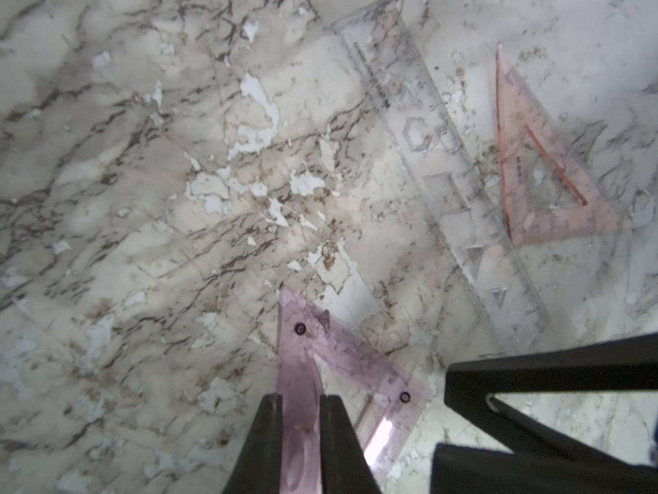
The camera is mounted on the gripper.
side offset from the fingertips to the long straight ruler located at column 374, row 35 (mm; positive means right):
29
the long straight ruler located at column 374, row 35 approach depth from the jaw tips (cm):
6
